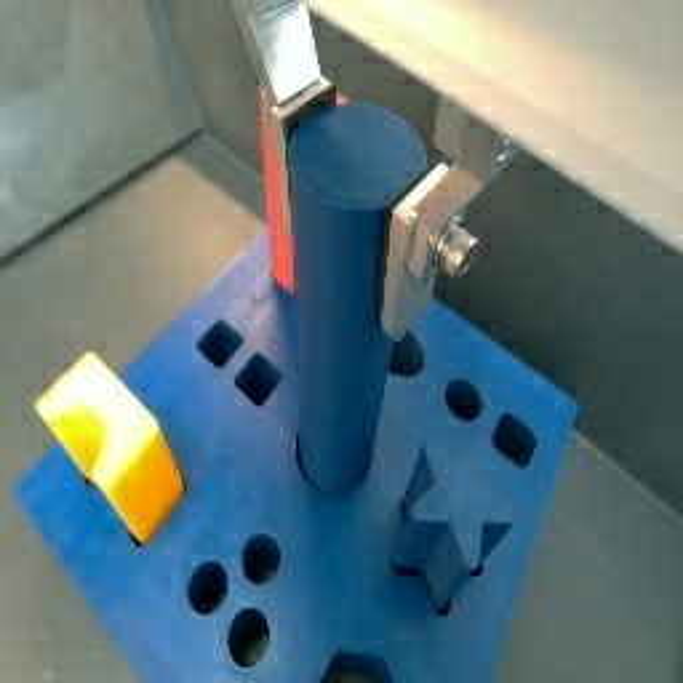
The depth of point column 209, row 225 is 0.38 metres.
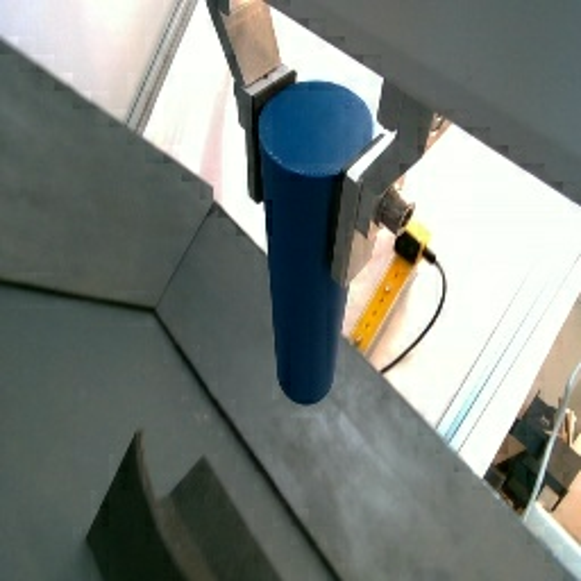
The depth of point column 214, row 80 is 0.90 metres.
